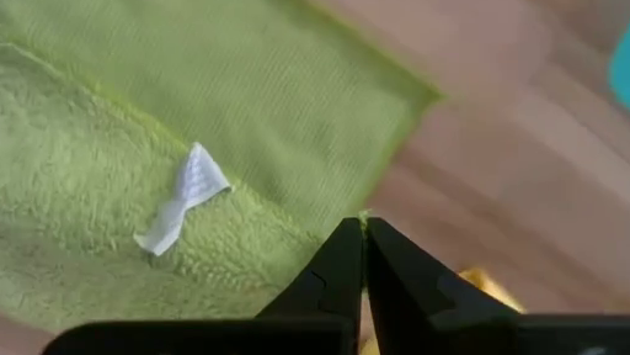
> Between the point at column 327, row 287 and the point at column 57, row 328, which is nearer the lens?
point at column 327, row 287
> Say the depth of the point at column 508, row 89. In centimeters, please.
16.8
> Do you think the point at column 308, row 289 or the point at column 73, row 196 is closer to the camera?
point at column 308, row 289
